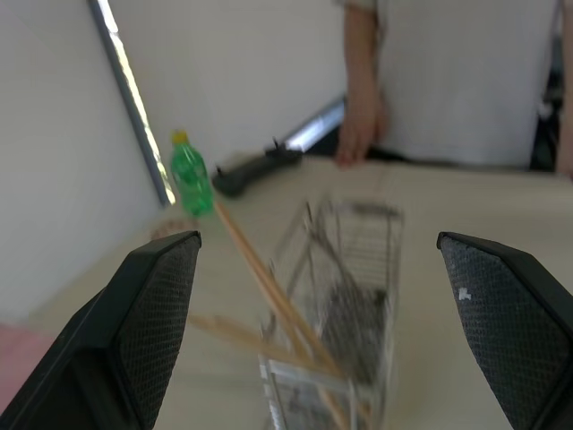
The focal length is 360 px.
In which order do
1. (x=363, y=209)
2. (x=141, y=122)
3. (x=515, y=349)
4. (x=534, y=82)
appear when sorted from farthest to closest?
(x=141, y=122) → (x=534, y=82) → (x=363, y=209) → (x=515, y=349)

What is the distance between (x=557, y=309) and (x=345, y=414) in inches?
9.06

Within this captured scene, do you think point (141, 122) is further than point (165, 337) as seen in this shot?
Yes

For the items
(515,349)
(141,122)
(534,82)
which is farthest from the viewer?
(141,122)

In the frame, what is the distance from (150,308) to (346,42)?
83.8cm

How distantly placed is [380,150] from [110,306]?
85.4 cm

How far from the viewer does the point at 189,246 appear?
0.094m

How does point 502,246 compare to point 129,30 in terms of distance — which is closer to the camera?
point 502,246

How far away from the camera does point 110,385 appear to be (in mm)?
61

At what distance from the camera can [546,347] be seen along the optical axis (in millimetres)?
63

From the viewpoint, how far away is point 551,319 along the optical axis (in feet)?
0.202

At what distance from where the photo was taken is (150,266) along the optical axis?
0.073 metres

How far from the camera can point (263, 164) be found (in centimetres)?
77.2

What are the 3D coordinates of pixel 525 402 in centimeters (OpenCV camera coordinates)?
(4.6, 3.6, 6.8)

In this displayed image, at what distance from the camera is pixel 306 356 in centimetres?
24.6

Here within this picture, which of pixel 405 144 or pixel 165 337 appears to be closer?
pixel 165 337

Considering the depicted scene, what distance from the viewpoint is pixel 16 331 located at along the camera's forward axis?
1.554 feet

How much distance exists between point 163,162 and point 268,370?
0.890 metres

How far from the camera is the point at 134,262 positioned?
7.4 centimetres

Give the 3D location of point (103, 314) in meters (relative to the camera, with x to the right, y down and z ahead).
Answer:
(-0.032, 0.017, 0.062)

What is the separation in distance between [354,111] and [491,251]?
76.4 centimetres

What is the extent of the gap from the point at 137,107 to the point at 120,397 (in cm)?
96.5

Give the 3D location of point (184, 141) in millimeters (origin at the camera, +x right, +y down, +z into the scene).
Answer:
(-180, -130, 627)
